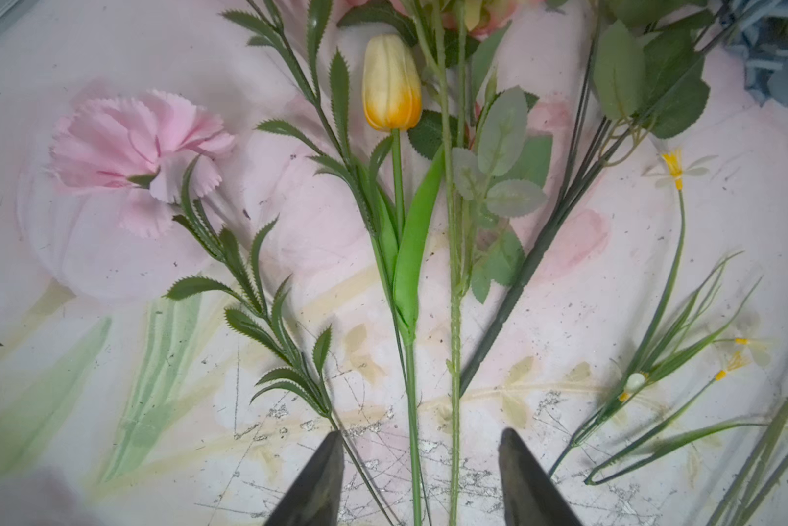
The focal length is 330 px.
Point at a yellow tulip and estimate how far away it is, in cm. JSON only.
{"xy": [392, 85], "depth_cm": 16.6}
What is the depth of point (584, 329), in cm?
23.1
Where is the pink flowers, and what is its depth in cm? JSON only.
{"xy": [455, 333], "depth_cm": 20.1}
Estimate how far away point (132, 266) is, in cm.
18.5
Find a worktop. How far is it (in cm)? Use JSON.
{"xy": [772, 181], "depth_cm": 24.1}
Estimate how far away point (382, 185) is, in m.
0.20
